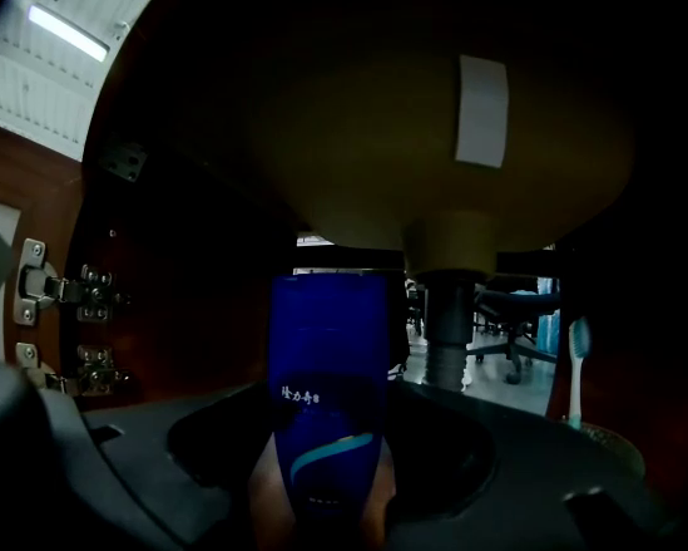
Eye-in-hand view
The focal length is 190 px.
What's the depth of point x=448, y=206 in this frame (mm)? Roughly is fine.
116 millimeters
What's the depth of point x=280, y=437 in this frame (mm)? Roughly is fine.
66 millimeters
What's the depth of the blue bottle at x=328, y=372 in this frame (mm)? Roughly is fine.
65 millimeters
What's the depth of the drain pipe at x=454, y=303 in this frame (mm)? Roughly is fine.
126 millimeters
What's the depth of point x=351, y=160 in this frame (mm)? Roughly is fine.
107 millimeters
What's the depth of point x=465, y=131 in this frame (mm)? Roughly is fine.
70 millimeters
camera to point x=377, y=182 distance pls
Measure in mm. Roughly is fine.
116 millimeters
